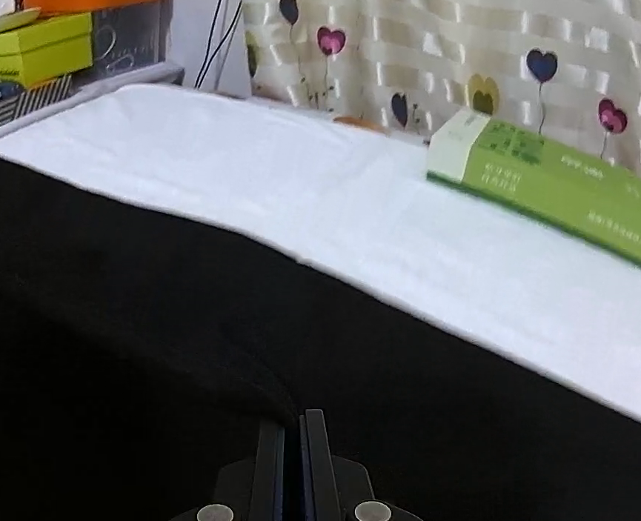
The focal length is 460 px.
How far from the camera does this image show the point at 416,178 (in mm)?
416

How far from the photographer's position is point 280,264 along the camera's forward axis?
27.1cm

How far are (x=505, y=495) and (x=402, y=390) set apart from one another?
0.070 m

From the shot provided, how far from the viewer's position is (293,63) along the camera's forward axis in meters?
0.585

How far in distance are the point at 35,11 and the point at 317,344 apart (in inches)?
29.68

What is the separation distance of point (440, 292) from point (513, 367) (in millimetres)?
72

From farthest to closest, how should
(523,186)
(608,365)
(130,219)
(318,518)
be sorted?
(523,186)
(130,219)
(608,365)
(318,518)

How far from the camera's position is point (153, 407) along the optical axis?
0.575ft

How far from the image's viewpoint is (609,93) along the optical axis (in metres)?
0.473

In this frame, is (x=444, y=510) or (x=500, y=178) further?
(x=500, y=178)

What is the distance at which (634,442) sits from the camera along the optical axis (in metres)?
0.190

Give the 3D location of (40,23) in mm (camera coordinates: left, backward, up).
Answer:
(456, -588, 418)

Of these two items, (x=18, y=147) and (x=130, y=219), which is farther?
(x=18, y=147)

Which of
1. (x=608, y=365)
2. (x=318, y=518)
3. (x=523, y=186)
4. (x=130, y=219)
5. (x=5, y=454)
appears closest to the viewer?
(x=318, y=518)

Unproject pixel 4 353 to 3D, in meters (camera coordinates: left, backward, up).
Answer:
(0.163, -0.191, -0.045)

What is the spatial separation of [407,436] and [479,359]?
67mm

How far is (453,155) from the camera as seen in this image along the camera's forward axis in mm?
393

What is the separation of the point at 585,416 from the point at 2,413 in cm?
29.4

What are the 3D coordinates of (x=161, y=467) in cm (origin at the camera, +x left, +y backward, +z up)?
(6.1, -15.5, -7.9)

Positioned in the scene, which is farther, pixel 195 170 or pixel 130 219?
pixel 195 170

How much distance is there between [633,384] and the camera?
23.1 centimetres

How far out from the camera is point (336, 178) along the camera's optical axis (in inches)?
15.68

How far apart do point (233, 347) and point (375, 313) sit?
3.28 inches
